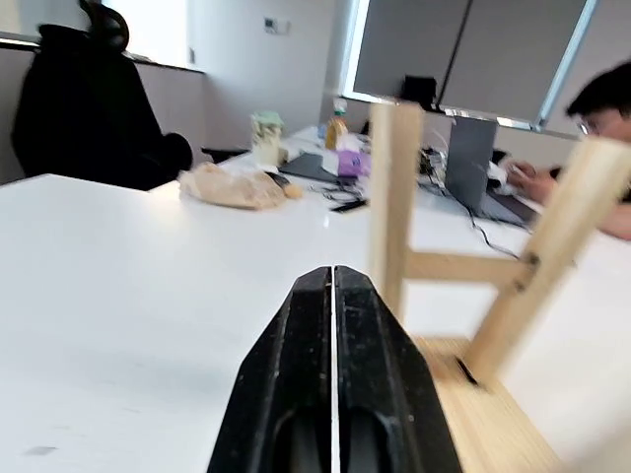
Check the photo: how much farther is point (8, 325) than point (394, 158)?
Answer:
11.4 cm, approximately.
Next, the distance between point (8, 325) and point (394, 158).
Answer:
Approximately 35.9 cm.
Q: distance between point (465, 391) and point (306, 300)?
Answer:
approx 24.5 cm
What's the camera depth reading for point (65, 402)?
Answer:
Looks like 21.7 cm.
